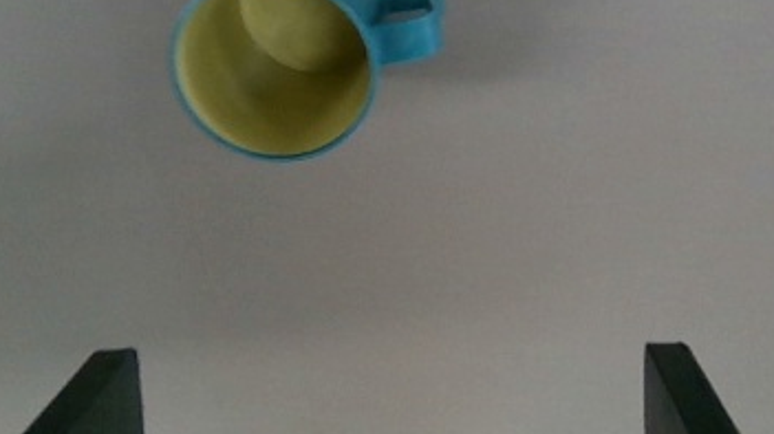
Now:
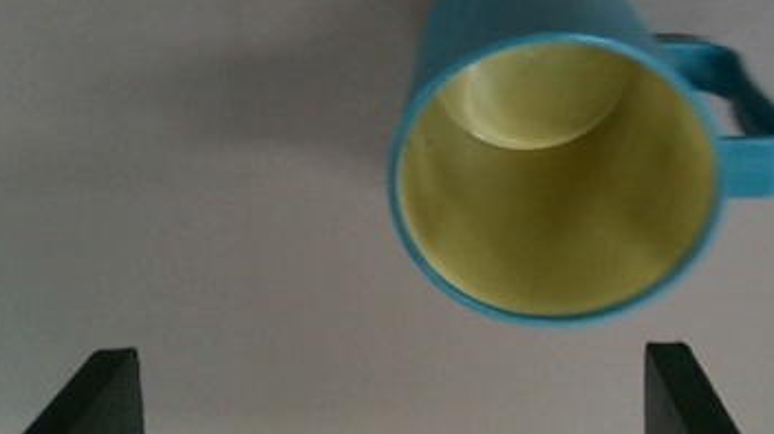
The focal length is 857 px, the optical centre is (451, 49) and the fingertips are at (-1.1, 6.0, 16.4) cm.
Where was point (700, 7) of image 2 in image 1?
out of view
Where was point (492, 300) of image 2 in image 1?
[259, 149]
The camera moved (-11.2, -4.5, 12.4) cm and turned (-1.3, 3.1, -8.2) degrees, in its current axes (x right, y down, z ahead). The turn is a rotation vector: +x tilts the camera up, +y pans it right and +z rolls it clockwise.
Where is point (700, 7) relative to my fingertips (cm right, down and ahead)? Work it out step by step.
Same point in image 1: out of view, so can't triangulate
Estimated depth ≈ 28.5 cm
Right of the camera = (x − centre x) × depth ÷ focal length = (700 − 451) × 28.5 ÷ 857 = 8.3 cm
Down from the camera = (y − centre y) × depth ÷ focal length = (7 − 49) × 28.5 ÷ 857 = -1.4 cm
From the fingertips = (right, down, depth) − fingertips = (8.3, -1.4, 28.5) − (-1.1, 6.0, 16.4) = (9.4, -7.4, 12.1) cm
Between the fingers? no
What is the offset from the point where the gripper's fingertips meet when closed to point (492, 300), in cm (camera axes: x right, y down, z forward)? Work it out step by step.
Same point in image 1: (259, 149)
Lens distortion: small
Corrected for the turn = (259, 149) rotated by (1.3, -3.1, 8.2) degrees = (199, 99)
Parallax in x = 199 − 492 = -293 px
Pixels from centre = 199 − 451 = -252 px
Depth = (focal length × move right − pixels from centre × move ahead) ÷ parallax = (857 × (-11.2) − (-252) × 12.4) ÷ (-293) = (-9598.4 − (-3124.8)) ÷ (-293) = -6473.6 ÷ (-293) = 22.1 cm
Right of the camera = (x − centre x) × depth ÷ focal length = (492 − 451) × 22.1 ÷ 857 = 1.1 cm
Down from the camera = (y − centre y) × depth ÷ focal length = (300 − 49) × 22.1 ÷ 857 = 6.5 cm
From the fingertips = (right, down, depth) − fingertips = (1.1, 6.5, 22.1) − (-1.1, 6.0, 16.4) = (2.2, 0.5, 5.7) cm
Between the fingers? no
